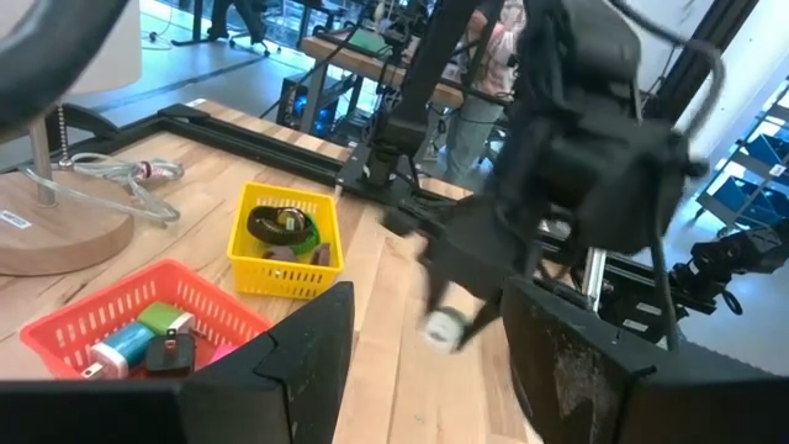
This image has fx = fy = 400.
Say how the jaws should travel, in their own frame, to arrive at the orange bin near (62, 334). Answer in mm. 244 left, 110 down, 135 forward
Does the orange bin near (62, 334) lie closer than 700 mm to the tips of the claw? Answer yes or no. Yes.
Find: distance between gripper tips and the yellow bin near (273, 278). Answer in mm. 327
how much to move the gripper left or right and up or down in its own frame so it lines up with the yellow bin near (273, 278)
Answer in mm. 137 left, 133 down
